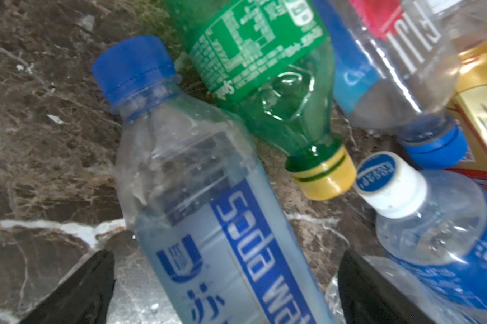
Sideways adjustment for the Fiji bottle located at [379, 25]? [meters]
Best guess: 0.077 m right.
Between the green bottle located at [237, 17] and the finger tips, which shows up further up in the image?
The green bottle located at [237, 17] is further up in the image.
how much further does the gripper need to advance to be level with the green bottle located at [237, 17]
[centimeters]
About 3.8 cm.
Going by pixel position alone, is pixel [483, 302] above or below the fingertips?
In the picture, pixel [483, 302] is below the fingertips.
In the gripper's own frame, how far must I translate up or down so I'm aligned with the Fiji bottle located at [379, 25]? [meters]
Go 0.077 m up.
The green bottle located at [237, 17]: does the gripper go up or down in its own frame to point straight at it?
Move up.
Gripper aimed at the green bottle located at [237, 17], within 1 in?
no
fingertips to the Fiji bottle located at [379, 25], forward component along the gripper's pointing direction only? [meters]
It's 0.063 m.
